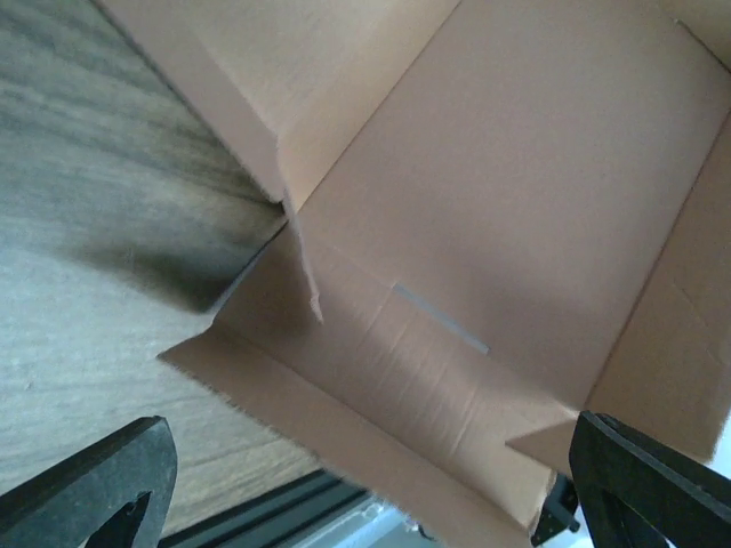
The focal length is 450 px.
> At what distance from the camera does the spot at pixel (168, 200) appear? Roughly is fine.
0.17 metres
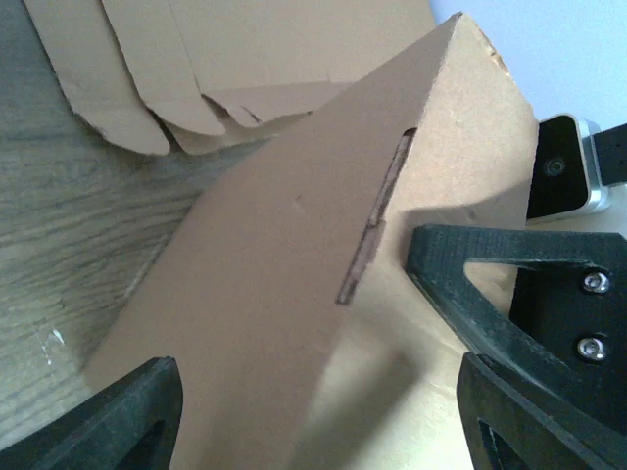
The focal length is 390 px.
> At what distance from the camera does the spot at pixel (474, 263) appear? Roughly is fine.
0.12 metres
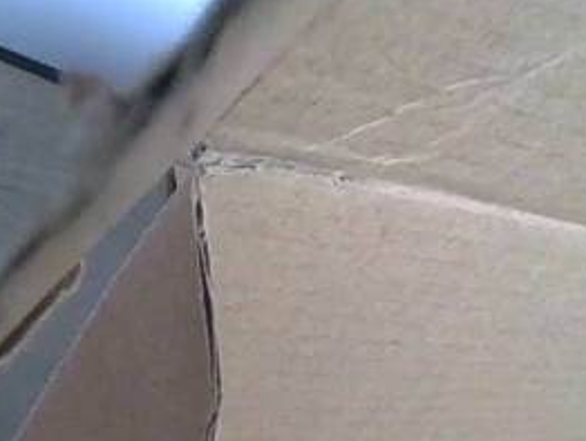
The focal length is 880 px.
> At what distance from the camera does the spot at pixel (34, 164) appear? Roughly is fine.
0.43 metres
